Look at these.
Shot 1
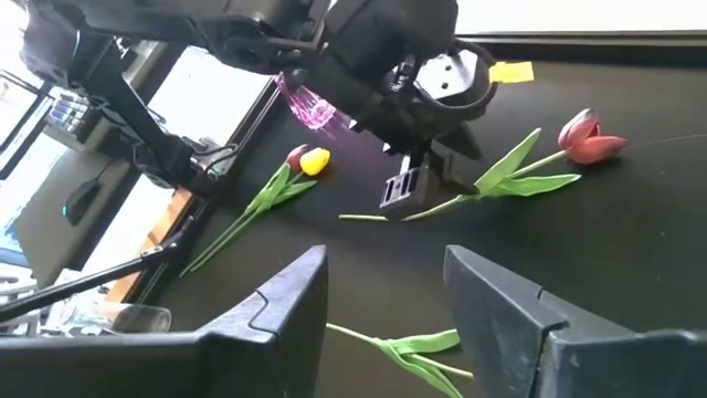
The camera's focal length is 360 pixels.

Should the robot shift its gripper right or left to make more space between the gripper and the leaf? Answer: Left.
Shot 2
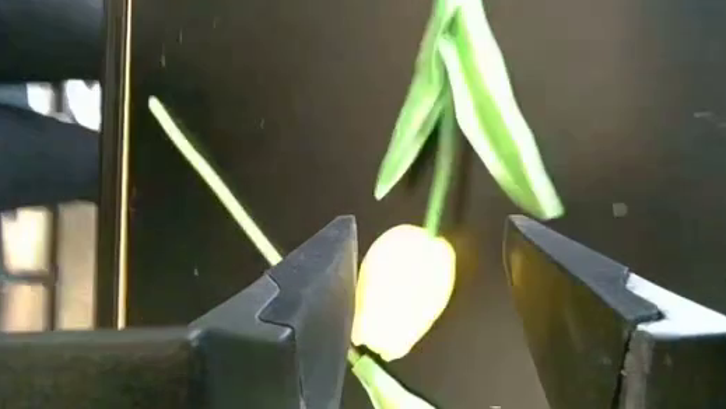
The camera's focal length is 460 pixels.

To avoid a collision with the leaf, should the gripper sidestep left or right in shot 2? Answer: Left.
